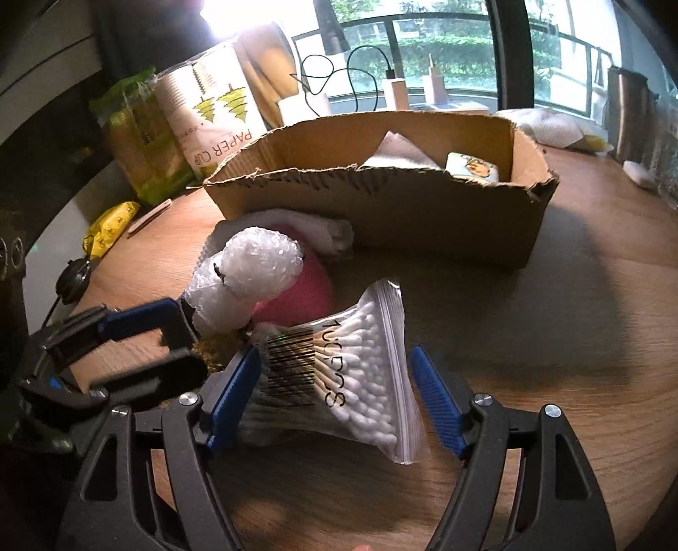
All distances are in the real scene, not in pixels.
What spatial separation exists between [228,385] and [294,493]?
73 mm

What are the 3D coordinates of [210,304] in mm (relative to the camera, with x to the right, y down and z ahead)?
(-59, 13, 114)

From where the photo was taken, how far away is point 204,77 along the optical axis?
0.922ft

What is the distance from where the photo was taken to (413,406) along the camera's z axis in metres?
0.094

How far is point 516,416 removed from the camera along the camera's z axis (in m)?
0.061

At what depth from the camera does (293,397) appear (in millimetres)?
100

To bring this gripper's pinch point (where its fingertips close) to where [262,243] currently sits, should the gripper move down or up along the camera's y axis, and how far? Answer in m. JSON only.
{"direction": "up", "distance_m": 0.051}

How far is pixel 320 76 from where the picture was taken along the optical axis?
405 mm

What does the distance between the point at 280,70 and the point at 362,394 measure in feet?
1.777

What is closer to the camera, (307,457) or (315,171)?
(307,457)

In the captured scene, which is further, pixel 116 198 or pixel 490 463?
pixel 116 198

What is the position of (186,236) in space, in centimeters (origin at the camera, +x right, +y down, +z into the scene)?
(-18.5, -5.0, 28.5)

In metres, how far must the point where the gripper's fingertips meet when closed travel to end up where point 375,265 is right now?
0.072

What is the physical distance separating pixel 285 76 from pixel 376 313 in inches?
19.80

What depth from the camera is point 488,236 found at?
5.23 inches

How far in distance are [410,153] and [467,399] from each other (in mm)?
221

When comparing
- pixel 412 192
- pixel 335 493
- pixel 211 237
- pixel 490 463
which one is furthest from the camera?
pixel 211 237

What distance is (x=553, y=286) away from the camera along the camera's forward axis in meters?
0.129

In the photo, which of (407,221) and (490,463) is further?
(407,221)

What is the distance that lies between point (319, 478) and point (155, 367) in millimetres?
90

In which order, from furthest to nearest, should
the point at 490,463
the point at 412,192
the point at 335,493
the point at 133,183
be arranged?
the point at 133,183 > the point at 412,192 > the point at 335,493 > the point at 490,463

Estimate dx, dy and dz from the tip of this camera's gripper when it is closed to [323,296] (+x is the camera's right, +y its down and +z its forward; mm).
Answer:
(-8, -25, 27)

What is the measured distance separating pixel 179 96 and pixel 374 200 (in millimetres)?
375

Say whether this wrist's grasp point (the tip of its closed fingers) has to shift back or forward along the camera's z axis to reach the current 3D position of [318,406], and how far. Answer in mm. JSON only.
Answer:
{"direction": "back", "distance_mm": 34}

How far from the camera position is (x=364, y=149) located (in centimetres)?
24.8

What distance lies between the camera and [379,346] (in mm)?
107

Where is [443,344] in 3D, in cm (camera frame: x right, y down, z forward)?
(5.9, 3.7, 13.1)
